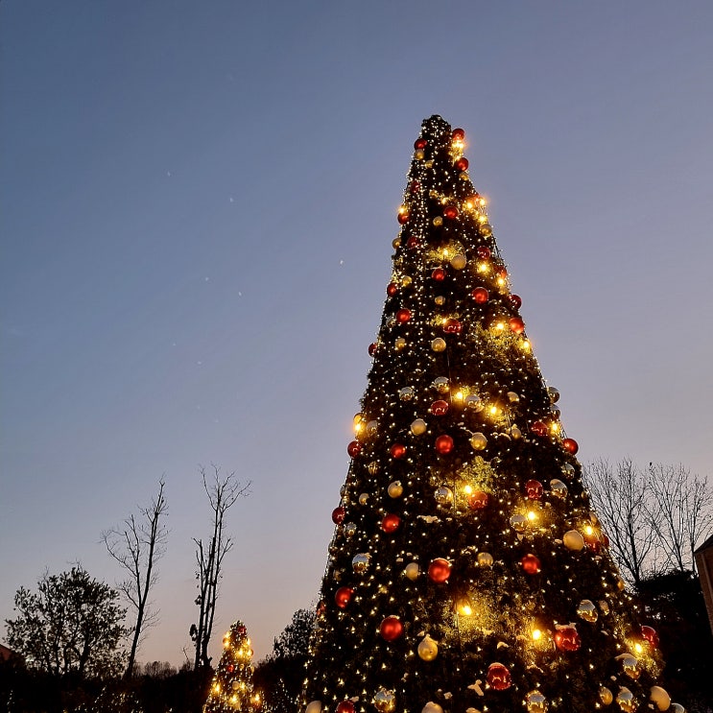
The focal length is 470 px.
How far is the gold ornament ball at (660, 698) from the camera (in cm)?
242.2
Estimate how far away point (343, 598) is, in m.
2.96
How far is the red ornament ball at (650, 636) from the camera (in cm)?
277.7
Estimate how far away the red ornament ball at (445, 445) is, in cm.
317.0
